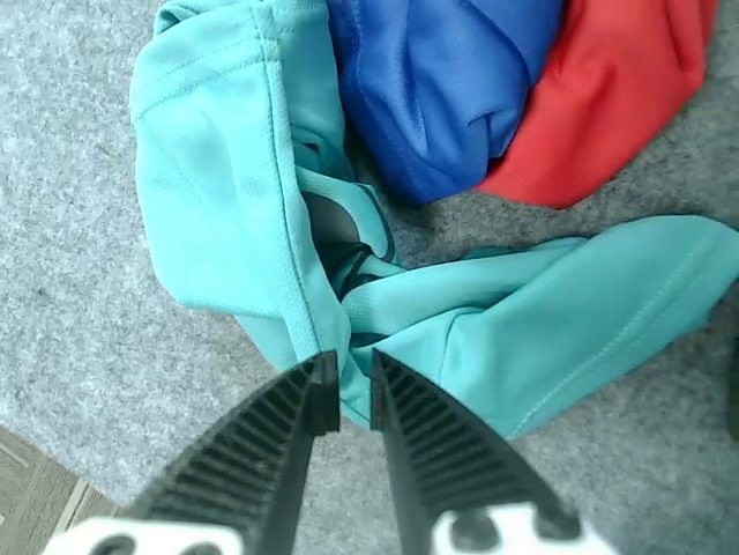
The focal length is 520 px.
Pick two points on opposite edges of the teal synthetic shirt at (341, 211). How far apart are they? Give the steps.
Real size ≈ 20.1 cm
Opposite edges: (131, 94), (627, 371)
Size in the image = √((627 - 131)² + (371 - 94)²) = 568 px
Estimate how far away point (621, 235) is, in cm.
18.1
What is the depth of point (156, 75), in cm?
17.6
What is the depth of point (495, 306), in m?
0.185
